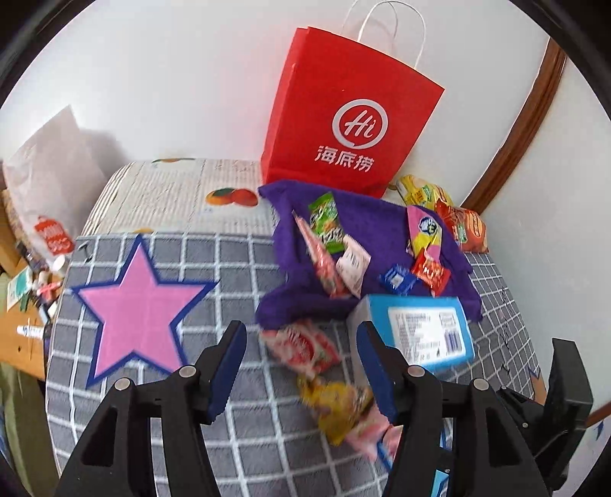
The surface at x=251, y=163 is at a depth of forty-two centimetres.
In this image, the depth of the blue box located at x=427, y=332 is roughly twenty-two centimetres.
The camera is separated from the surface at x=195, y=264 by twenty-six centimetres.
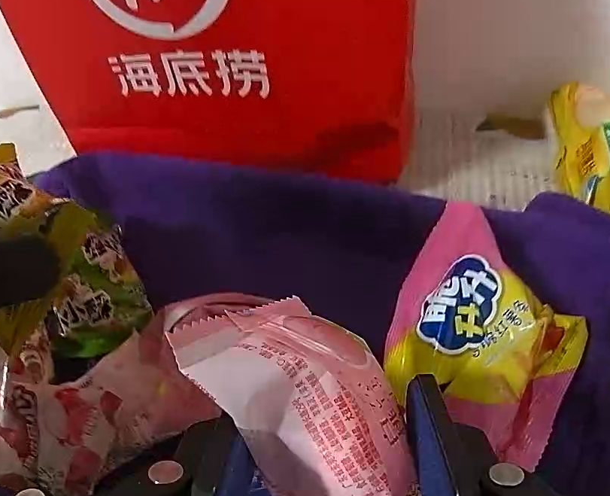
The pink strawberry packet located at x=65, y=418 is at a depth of sixteen centimetres.
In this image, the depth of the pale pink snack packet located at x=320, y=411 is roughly nine centimetres.
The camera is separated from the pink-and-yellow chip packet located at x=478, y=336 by fifteen centimetres.
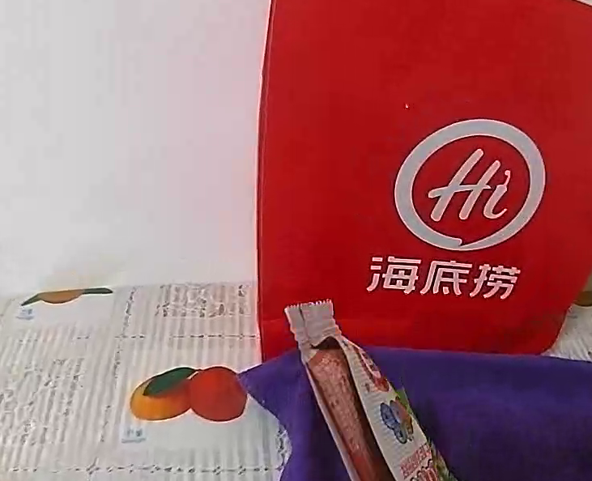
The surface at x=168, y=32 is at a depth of thirty-two centimetres.
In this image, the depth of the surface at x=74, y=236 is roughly forty centimetres.
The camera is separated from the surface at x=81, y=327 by thirty-eight centimetres.
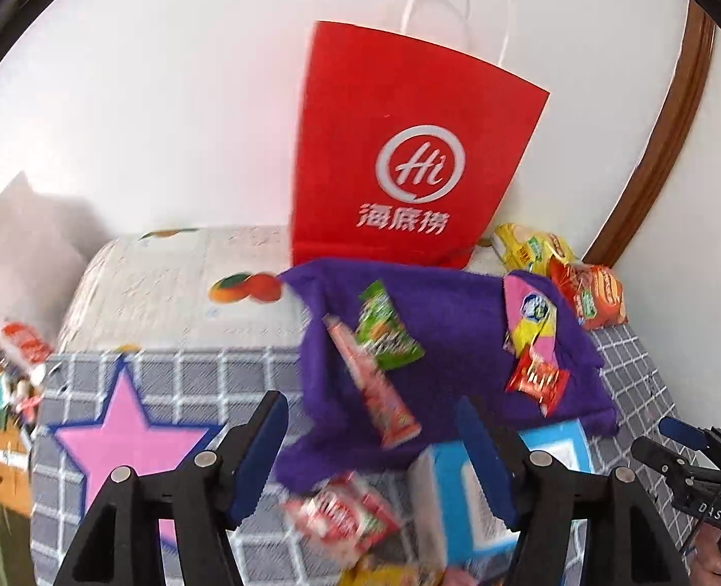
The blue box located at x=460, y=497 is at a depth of sixteen centimetres.
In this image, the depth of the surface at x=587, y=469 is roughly eighteen centimetres.
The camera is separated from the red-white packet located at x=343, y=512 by eighteen centimetres.
